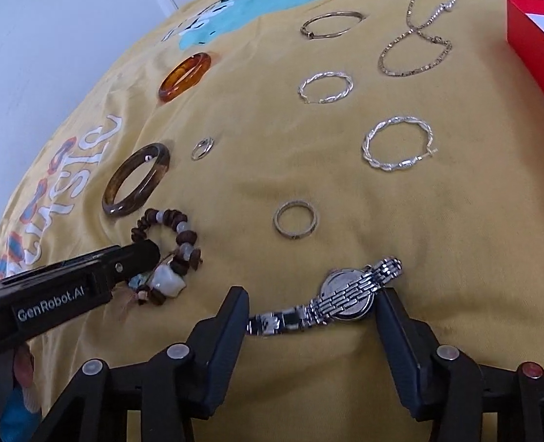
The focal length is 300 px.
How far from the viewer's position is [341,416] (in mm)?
87

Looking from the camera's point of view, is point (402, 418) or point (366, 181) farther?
point (366, 181)

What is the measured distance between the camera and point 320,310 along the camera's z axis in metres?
0.111

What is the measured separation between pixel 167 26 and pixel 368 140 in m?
0.864

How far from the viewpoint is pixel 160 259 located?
16.5 cm

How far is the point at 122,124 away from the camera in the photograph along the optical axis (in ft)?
1.077

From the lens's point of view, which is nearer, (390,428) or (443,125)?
(390,428)

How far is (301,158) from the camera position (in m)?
0.163

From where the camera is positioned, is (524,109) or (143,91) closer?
(524,109)

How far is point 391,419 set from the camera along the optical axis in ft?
0.261

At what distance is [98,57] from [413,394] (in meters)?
2.116

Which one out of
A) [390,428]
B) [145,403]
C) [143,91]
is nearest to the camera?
[145,403]

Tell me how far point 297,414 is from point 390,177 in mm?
109

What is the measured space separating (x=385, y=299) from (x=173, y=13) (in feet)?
4.029

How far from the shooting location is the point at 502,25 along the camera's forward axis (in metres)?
0.148

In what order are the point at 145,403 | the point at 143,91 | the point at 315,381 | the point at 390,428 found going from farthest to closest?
the point at 143,91, the point at 315,381, the point at 390,428, the point at 145,403

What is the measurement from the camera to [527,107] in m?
0.110

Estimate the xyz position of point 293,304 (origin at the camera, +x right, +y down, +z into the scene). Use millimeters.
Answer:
(8, 34, 119)

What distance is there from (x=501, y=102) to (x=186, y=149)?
0.216 m

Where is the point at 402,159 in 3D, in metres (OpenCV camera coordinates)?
(0.062, -0.030, 0.133)

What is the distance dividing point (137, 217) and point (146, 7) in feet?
7.776

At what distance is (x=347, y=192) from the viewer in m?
0.136

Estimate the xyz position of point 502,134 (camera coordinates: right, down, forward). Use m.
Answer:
(0.112, -0.043, 0.111)
